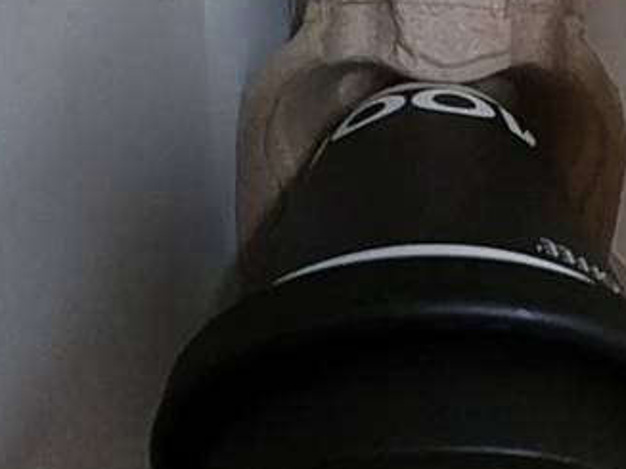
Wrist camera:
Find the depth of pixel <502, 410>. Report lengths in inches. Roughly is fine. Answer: 3 inches
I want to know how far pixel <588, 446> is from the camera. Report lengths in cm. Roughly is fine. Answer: 7 centimetres
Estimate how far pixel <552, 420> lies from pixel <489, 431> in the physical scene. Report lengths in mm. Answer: 8 millimetres
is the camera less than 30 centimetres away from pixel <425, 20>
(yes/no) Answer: yes
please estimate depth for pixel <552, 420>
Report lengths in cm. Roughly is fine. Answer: 7 centimetres
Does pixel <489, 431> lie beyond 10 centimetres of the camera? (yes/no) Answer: no
